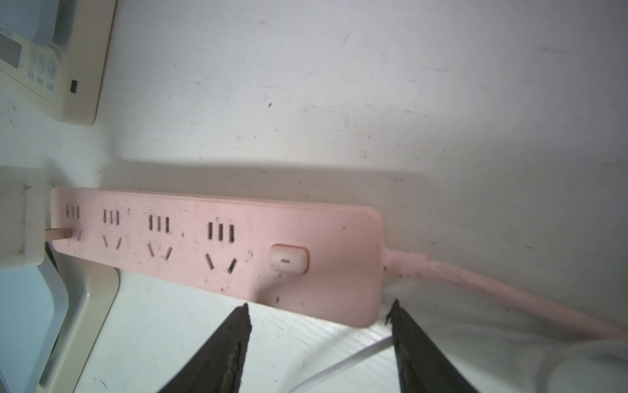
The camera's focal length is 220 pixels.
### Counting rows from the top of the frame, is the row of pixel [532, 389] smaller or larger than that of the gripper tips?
Larger.

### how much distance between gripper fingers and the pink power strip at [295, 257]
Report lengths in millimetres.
28 millimetres.

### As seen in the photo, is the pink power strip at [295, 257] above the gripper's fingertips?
Yes.

